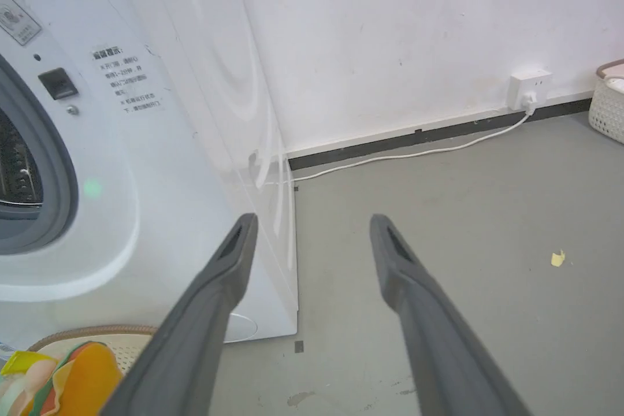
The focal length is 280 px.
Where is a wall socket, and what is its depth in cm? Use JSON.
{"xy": [530, 81], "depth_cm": 72.4}
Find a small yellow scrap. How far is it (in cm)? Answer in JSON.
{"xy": [558, 257], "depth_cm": 51.5}
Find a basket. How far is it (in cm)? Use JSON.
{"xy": [615, 111], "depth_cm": 66.4}
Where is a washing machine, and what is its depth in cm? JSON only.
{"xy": [111, 152], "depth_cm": 26.5}
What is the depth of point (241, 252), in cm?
8.8
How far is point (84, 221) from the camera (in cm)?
32.3
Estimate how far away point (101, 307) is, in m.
0.404
